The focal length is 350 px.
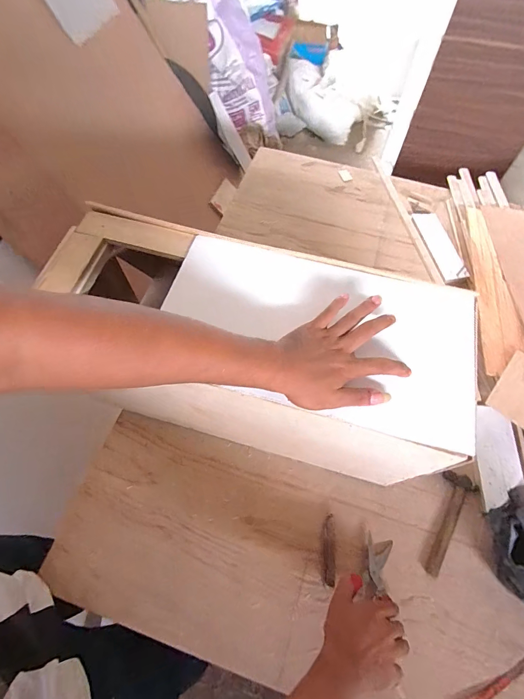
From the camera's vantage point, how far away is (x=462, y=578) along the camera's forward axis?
1.986ft

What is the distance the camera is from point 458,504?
653 millimetres

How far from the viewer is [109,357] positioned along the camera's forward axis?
291mm

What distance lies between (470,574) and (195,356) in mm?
630

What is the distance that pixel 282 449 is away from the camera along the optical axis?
672 millimetres

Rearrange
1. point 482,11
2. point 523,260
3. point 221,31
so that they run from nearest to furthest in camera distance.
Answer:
point 523,260
point 482,11
point 221,31

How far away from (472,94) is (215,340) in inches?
63.36

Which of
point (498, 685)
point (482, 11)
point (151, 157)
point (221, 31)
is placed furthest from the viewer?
point (221, 31)

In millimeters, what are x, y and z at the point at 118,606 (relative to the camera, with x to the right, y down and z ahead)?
(-231, 413, 566)

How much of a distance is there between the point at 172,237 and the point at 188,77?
172.0cm

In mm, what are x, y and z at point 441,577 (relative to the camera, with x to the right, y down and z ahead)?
(310, 393, 607)

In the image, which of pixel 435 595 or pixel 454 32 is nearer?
pixel 435 595

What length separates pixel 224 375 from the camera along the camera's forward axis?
36.2cm

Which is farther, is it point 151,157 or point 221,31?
point 221,31

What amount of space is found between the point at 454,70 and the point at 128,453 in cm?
166.4

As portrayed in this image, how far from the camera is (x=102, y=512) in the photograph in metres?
0.627

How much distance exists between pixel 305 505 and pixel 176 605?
26.7 centimetres

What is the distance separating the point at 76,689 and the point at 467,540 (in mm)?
647

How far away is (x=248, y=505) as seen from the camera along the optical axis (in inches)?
25.54

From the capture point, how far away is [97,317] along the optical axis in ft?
0.945

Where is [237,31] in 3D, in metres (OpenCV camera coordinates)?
(-0.133, -1.721, 1.902)

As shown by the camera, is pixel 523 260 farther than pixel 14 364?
Yes

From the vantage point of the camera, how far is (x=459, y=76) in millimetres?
1292
